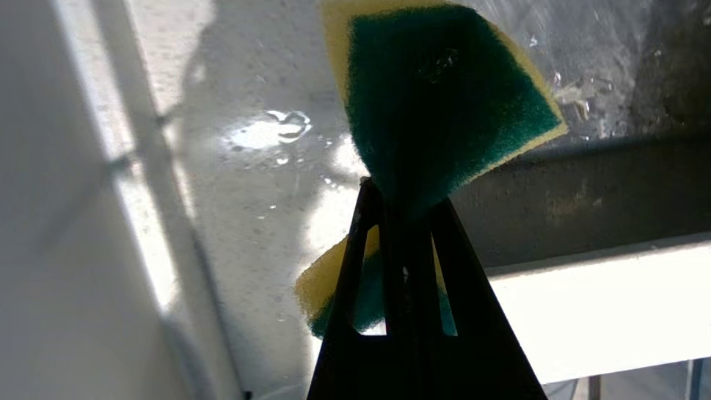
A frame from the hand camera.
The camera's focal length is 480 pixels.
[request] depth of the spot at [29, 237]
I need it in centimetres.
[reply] The camera is 19.2 cm from the spot at [29, 237].
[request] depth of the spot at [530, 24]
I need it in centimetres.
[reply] The camera is 49.7 cm from the spot at [530, 24].
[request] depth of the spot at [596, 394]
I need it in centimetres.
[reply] The camera is 127.9 cm from the spot at [596, 394].
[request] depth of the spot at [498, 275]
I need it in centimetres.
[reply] The camera is 34.2 cm from the spot at [498, 275].
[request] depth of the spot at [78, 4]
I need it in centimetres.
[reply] The camera is 23.3 cm from the spot at [78, 4].
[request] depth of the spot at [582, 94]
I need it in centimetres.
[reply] The camera is 52.3 cm from the spot at [582, 94].
